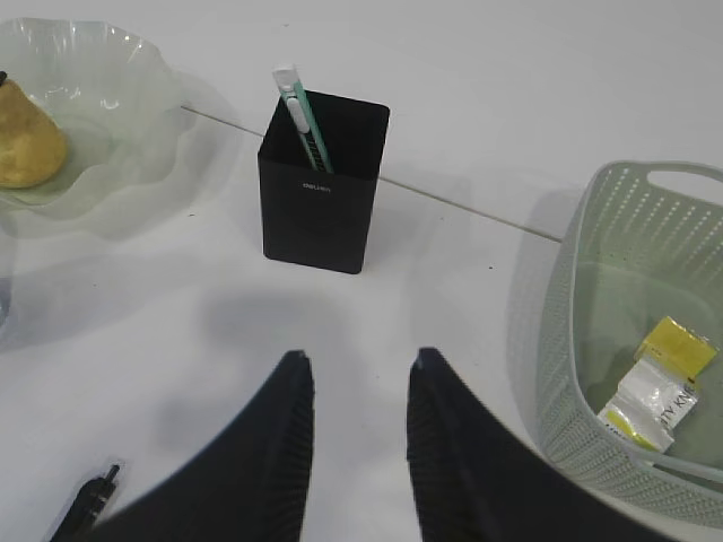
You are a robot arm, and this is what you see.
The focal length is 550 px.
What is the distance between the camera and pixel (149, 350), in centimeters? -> around 36.1 cm
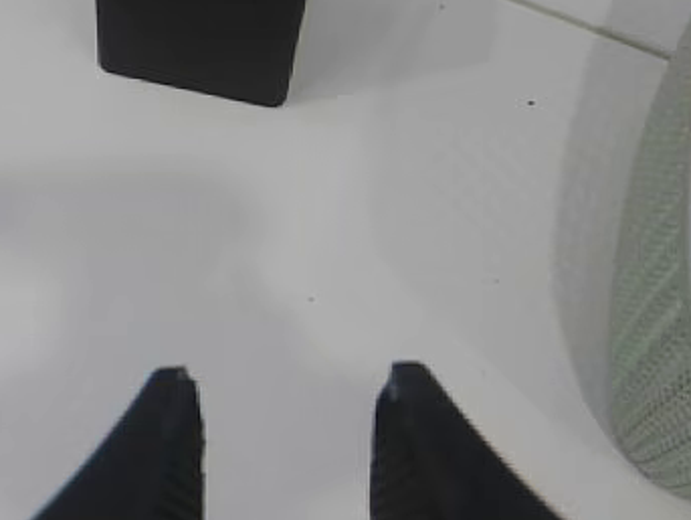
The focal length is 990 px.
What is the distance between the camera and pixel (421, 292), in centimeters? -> around 35.4 cm
